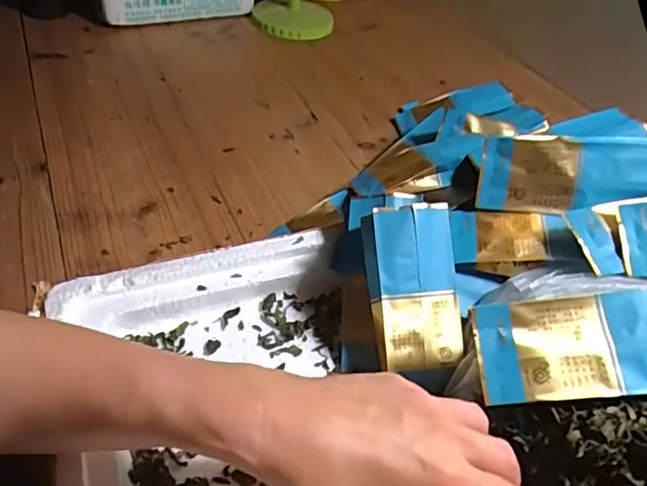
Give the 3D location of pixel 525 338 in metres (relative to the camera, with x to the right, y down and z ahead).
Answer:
(0.114, 0.054, 0.311)

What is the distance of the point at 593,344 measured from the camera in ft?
0.995

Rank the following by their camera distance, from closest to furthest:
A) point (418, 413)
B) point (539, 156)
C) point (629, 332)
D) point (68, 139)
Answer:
1. point (418, 413)
2. point (629, 332)
3. point (539, 156)
4. point (68, 139)

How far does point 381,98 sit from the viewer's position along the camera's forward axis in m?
0.708

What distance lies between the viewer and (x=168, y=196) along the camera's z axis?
519mm

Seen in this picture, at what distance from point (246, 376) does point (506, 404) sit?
149 millimetres

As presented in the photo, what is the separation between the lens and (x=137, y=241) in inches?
18.19

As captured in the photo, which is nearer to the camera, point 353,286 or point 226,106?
point 353,286

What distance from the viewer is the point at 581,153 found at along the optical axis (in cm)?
40.5

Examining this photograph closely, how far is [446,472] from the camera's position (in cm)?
23.4

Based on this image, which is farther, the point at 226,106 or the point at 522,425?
the point at 226,106

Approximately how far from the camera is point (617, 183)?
15.96 inches

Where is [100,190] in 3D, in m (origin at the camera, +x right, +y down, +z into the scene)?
(-0.211, -0.049, 0.500)

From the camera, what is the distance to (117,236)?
0.459 m

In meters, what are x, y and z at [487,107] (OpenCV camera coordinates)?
(0.176, -0.145, 0.590)

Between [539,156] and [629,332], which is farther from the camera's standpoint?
[539,156]

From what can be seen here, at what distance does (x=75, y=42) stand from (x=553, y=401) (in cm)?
68.8

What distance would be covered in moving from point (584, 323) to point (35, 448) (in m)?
0.295

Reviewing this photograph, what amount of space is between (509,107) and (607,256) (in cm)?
28.1

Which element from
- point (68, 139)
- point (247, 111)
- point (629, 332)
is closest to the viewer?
point (629, 332)

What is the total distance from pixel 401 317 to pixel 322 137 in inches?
12.18

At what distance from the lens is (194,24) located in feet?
2.600

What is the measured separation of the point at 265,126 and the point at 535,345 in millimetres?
395
